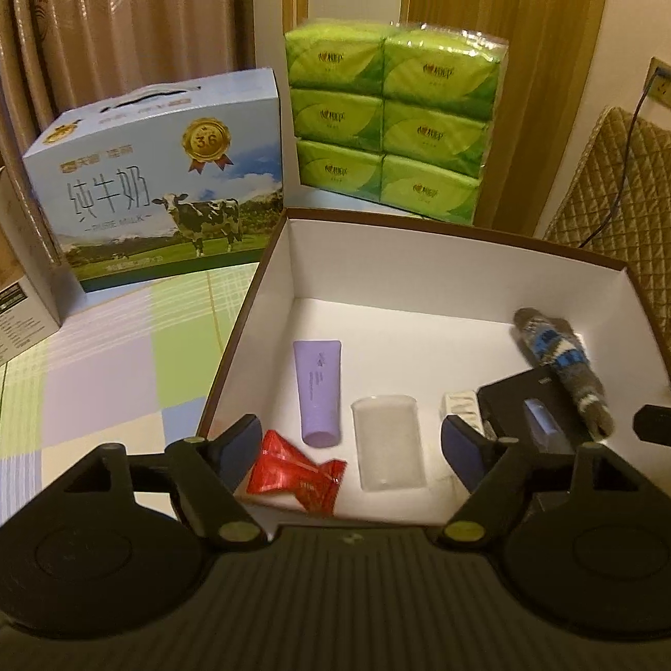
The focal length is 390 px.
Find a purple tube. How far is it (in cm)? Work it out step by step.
Pixel: (318, 389)
Endpoints: (298, 394), (340, 394)
Span in pixels = 340 - 298 = 42 px
Real span ≈ 3.7 cm
Distance from the camera = focal length * real span / span in pixels = 390 * 3.7 / 42 = 34.4 cm
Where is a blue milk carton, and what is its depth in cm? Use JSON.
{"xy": [157, 186], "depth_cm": 33.4}
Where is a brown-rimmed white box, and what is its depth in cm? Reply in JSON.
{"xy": [281, 248], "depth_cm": 32.3}
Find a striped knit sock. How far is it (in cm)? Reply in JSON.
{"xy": [564, 361], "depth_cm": 30.3}
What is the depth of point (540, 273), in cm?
34.0
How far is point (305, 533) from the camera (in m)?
0.060
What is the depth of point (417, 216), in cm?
51.8
